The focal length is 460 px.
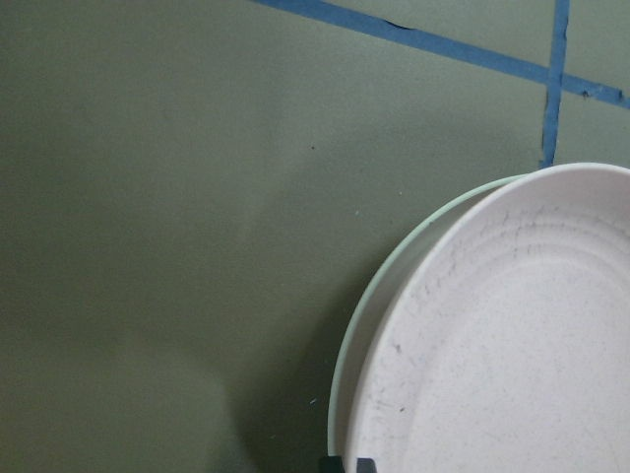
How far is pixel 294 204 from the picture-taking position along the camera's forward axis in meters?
0.21

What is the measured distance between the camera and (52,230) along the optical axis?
7.42 inches

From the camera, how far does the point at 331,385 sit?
0.22 metres

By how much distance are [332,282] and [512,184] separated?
0.09 metres

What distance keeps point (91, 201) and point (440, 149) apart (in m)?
0.17

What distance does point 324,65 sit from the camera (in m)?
0.22

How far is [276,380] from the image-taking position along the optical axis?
20.9cm

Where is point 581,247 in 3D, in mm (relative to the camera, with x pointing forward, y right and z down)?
(222, 129, 4)

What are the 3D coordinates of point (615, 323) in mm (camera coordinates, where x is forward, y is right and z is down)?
(229, 151, 42)

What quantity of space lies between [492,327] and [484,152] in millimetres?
92

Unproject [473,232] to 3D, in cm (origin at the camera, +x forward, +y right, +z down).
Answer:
(19.2, 6.7, -0.3)

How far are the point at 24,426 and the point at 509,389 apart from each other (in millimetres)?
206

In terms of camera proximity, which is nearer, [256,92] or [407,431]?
[407,431]

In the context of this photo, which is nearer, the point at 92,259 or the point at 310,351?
the point at 92,259

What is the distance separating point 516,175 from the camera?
0.24 meters

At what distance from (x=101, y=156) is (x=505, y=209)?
0.17 m

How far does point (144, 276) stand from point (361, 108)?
0.13 metres

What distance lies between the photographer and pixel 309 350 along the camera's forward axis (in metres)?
0.21

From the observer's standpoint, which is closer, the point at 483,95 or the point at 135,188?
the point at 135,188

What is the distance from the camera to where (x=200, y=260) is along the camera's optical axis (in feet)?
0.66

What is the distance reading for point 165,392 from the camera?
0.20m
